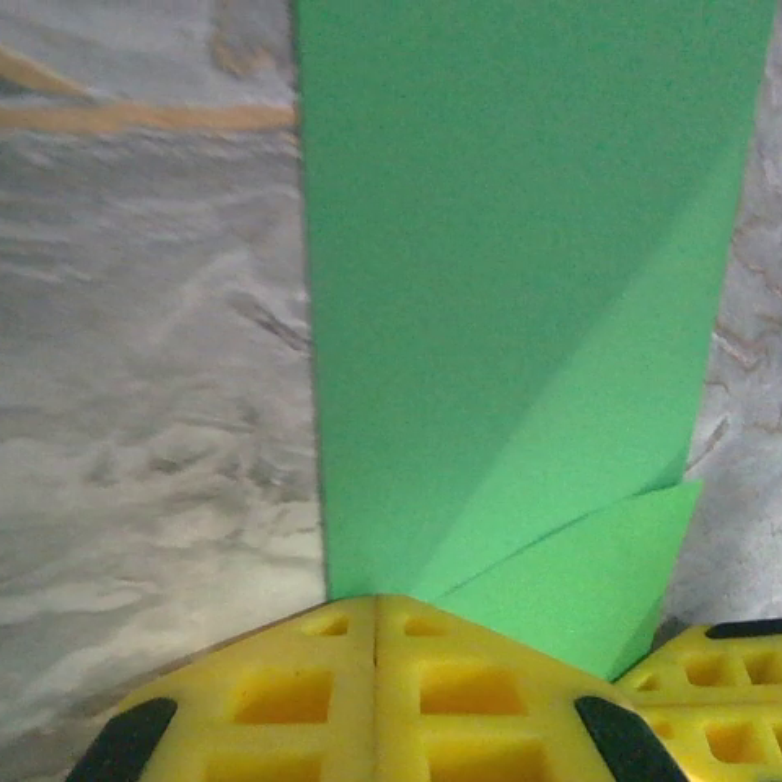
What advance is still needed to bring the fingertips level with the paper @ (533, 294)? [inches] 1.1
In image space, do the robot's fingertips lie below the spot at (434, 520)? yes
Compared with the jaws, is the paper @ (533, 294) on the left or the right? right
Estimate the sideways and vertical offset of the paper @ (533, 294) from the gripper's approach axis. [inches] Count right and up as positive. (1.0, 1.7)
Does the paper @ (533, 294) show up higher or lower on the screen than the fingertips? higher
